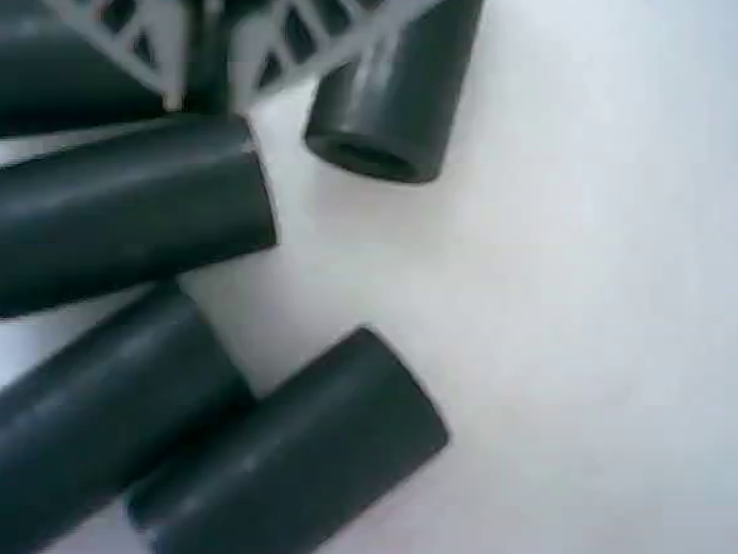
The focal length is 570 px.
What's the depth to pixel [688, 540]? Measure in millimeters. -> approximately 189 mm
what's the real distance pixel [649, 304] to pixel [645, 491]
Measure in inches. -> approximately 2.5 in
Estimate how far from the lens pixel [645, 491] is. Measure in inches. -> approximately 7.4 in
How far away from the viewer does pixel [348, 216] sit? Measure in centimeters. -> approximately 18.1 cm
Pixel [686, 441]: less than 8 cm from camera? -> nope
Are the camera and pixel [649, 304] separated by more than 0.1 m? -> yep
